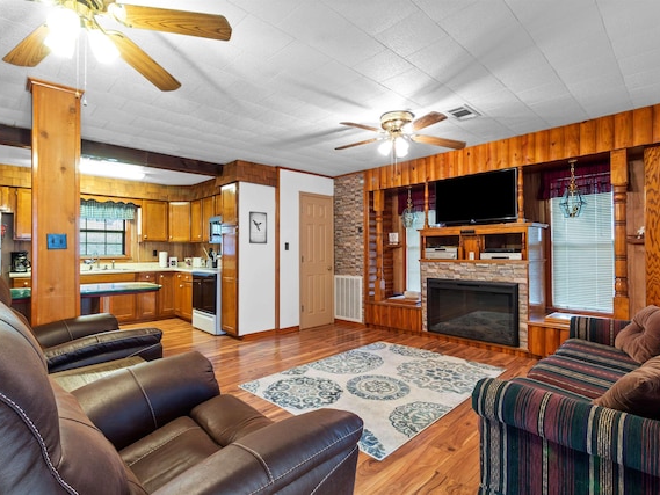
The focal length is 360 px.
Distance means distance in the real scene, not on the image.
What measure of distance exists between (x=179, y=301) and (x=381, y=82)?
16.8 feet

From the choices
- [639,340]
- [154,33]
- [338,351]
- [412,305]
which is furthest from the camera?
[412,305]

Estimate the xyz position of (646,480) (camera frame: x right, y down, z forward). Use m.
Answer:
(1.11, 0.82, 1.28)

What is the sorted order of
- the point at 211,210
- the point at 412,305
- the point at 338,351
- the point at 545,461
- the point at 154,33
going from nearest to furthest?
the point at 545,461, the point at 154,33, the point at 338,351, the point at 412,305, the point at 211,210

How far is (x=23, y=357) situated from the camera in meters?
0.64

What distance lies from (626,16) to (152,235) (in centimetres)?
671

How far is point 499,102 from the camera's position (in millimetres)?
3189

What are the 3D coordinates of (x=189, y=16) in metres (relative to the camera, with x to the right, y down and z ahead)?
(-0.61, -1.01, 1.53)

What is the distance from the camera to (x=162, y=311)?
20.2ft

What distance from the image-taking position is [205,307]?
5383 mm

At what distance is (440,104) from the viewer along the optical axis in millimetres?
3192

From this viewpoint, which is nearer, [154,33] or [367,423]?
[154,33]

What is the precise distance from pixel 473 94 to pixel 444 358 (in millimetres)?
2708

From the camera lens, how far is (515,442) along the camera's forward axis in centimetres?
156

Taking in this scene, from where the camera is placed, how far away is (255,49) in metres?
2.28

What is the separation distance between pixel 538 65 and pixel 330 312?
4.47 metres

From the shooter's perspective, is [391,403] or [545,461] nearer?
[545,461]

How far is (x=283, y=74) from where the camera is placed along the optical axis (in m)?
2.61

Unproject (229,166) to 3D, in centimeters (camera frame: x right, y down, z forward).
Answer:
(-147, -117, 510)

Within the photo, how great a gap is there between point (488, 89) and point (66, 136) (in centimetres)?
332

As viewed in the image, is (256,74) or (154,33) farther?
(256,74)

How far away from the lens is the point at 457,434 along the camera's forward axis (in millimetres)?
2417

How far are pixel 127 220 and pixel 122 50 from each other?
5.43m
